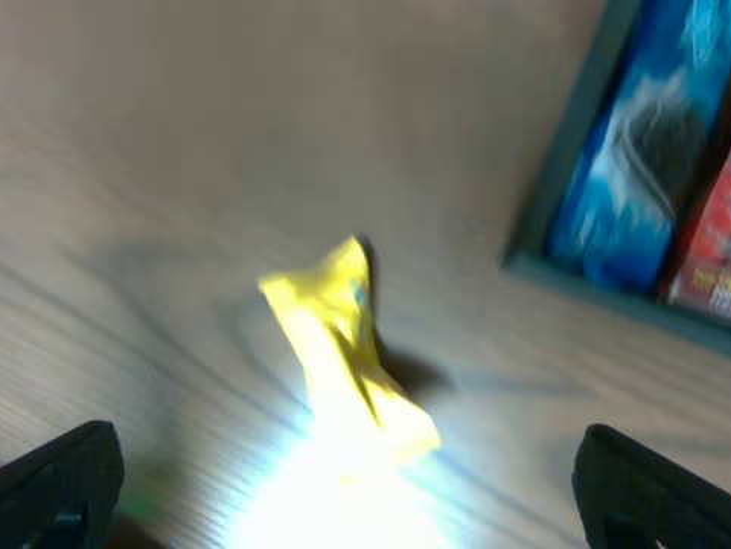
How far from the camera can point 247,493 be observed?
295 millimetres

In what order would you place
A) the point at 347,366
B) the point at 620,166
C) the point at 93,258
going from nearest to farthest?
the point at 620,166, the point at 347,366, the point at 93,258

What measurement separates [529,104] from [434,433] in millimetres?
190

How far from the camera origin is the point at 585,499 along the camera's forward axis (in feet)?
0.302

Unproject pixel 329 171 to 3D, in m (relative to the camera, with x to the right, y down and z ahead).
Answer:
(-0.022, -0.061, 0.296)

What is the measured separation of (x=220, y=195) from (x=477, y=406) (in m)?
0.198

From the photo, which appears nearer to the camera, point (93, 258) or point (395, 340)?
point (395, 340)

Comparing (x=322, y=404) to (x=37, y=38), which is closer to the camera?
(x=322, y=404)

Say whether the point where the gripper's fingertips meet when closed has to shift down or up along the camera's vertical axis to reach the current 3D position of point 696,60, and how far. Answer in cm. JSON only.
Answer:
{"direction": "up", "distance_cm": 11.5}

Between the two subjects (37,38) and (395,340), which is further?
(37,38)

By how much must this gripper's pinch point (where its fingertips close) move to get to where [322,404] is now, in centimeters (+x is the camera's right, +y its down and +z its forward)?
(-1.9, 3.9, 18.0)

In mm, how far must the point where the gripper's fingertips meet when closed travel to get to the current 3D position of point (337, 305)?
173

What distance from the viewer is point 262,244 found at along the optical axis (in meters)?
0.300

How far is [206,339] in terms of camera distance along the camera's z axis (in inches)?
11.93

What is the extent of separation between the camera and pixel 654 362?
26.6 centimetres

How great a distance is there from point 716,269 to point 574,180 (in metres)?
0.059

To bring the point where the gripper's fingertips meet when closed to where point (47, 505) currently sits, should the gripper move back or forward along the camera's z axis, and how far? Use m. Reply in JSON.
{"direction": "back", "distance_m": 0.022}

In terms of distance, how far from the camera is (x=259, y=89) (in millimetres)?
304

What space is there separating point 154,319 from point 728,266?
0.295 m

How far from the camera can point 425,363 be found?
28.3cm

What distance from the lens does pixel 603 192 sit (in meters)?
0.187

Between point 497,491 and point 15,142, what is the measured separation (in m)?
0.382

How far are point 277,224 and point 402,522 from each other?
0.187 meters

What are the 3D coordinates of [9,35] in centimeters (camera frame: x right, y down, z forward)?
(-25.0, -16.8, 33.3)

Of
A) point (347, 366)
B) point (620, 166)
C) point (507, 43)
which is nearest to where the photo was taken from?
point (620, 166)

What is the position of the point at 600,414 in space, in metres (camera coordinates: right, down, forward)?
(0.125, 0.075, 0.269)

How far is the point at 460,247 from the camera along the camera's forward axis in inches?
11.15
